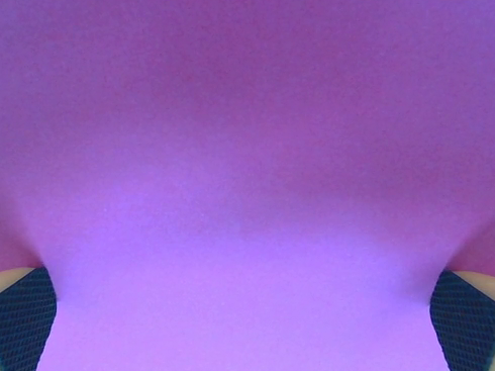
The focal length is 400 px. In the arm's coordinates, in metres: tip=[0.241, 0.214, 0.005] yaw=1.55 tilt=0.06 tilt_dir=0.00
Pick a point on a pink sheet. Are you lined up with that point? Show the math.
Pink sheet: at (245, 113)
Spot straight below the gripper: (244, 289)
Gap right in the image ~ 0.000 m
Gap up in the image ~ 0.047 m
Image right, in the arm's axes = (cos(yaw), sin(yaw)) = (cos(1.55), sin(1.55)) = (0.021, 1.000)
Image up, in the arm's axes = (-sin(yaw), cos(yaw)) = (-1.000, 0.021)
Move = gap right * image right + gap up * image up = 0.000 * (0.021, 1.000) + 0.047 * (-1.000, 0.021) = (-0.047, 0.001) m
Target = tip + move = (0.241, 0.214) + (-0.047, 0.001) = (0.194, 0.215) m
Length of the move = sqrt((-0.047)**2 + 0.001**2) = 0.047 m
Lined up (within 0.02 m)? 0.047 >= 0.02, so no
